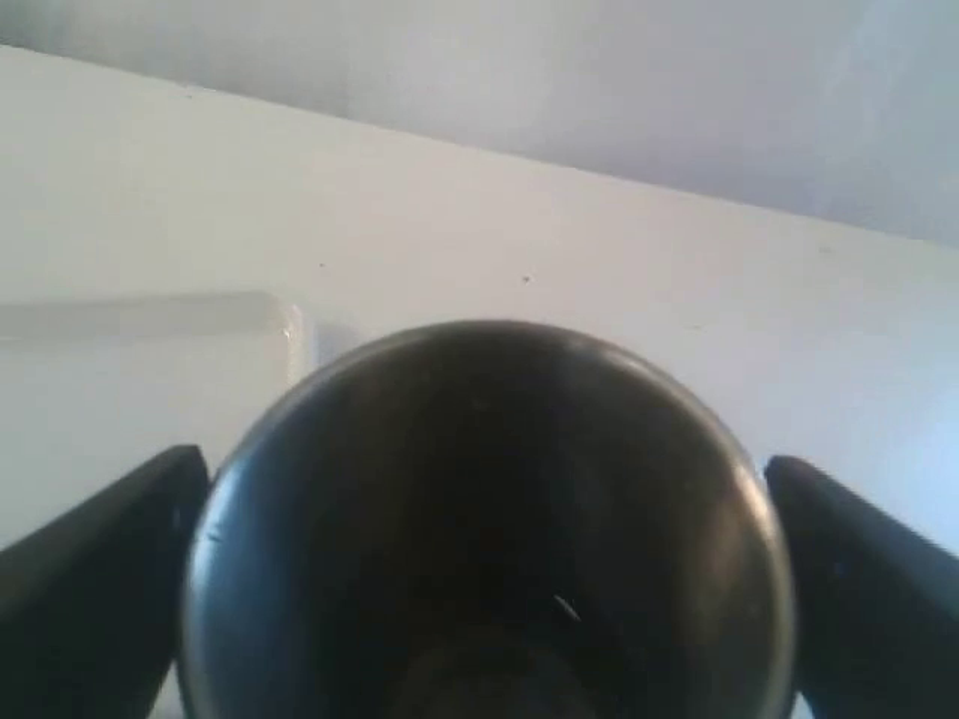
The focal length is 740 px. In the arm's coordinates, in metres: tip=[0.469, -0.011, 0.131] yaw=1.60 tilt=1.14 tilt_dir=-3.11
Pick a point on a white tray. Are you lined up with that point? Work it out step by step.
White tray: at (152, 321)
Spot straight below the gripper: below the picture
Error right in the picture ≈ -0.136 m
Error up in the picture ≈ 0.163 m
Picture right, in the arm's axes = (cos(yaw), sin(yaw)) = (cos(1.60), sin(1.60)) = (-0.029, 1.000)
Picture up, in the arm's axes = (-sin(yaw), cos(yaw)) = (-1.000, -0.029)
Move = error right · picture right + error up · picture up = -0.136 · (-0.029, 1.000) + 0.163 · (-1.000, -0.029) = (-0.159, -0.141) m
Goal = tip + move = (0.469, -0.011) + (-0.159, -0.141) = (0.310, -0.152) m
Length of the move = √((-0.159)² + (-0.141)²) = 0.213 m
Lined up (within 0.02 m)? 0.213 ≥ 0.02, so no
